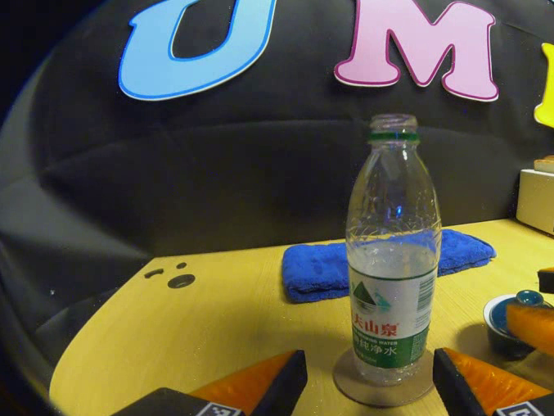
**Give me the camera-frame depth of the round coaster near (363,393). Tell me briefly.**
Roughly 14.0 centimeters from the viewpoint.

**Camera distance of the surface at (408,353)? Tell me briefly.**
I'd estimate 12.4 centimeters.

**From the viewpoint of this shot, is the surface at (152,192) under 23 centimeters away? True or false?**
False.

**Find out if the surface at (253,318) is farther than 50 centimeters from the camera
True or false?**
False.

